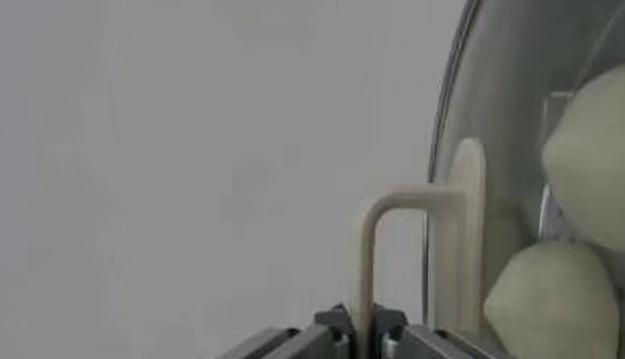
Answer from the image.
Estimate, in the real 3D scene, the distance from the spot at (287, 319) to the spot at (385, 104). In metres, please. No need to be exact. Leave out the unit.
0.23
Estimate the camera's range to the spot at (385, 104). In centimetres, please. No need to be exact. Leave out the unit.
51
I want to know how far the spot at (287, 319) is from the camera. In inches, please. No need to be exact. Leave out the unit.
20
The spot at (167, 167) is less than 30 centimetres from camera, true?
No
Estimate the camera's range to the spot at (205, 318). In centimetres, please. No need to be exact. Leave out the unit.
50
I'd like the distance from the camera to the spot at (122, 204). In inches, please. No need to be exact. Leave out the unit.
20
